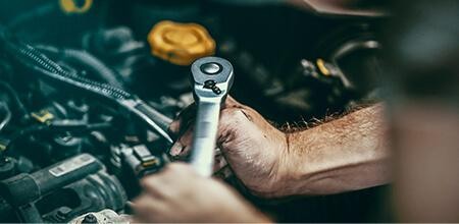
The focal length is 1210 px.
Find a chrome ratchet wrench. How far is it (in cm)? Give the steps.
Position in the image: (208, 108)
Endpoints: (201, 174), (214, 57)
Size in pixels = √((214 - 201)² + (174 - 57)²) = 118 px
Real size ≈ 11.2 cm
Depth = focal length · real size / size in pixels = 1210 · 11.2 / 118 = 114.8 cm
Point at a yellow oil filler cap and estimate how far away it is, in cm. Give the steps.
Position in the image: (181, 42)
Endpoints: (148, 38), (214, 46)
Size in pixels = √((214 - 148)² + (46 - 38)²) = 66 px
Real size ≈ 7.6 cm
Depth = focal length · real size / size in pixels = 1210 · 7.6 / 66 = 139.3 cm
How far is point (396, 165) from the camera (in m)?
0.885
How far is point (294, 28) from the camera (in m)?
1.553
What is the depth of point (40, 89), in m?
1.252
